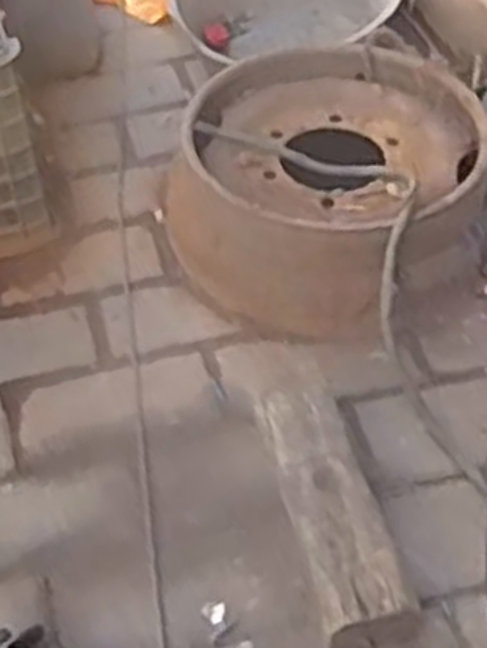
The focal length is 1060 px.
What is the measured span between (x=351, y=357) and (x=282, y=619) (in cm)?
35.7

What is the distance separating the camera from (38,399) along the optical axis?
1.329 m

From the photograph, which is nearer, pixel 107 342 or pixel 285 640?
pixel 285 640

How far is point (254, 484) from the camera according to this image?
1.230 meters

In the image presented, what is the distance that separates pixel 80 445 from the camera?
1283 mm

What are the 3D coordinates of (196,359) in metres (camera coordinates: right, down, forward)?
(-0.061, 0.043, 1.368)

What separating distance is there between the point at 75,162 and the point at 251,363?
50.3 centimetres

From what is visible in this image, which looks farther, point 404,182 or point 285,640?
point 404,182

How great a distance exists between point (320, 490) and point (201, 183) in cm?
42.3

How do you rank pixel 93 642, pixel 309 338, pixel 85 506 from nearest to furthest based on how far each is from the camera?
pixel 93 642 → pixel 85 506 → pixel 309 338

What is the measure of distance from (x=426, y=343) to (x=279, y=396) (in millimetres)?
252

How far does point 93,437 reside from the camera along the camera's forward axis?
4.236ft

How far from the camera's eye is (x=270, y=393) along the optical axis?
123.2 cm

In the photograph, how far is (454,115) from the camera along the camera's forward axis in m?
1.481

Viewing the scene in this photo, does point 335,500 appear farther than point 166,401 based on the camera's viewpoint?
No

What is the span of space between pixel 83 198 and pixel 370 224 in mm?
483

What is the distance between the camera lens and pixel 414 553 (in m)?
1.196

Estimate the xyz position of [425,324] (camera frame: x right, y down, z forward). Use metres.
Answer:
(0.225, -0.003, 1.383)

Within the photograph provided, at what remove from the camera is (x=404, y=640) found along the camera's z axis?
1.102 metres

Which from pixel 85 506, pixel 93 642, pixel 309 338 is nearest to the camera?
pixel 93 642

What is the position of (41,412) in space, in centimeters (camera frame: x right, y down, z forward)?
(-24.9, 10.8, 131.7)

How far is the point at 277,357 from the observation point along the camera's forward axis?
1355 mm

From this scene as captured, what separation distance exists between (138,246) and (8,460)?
387mm
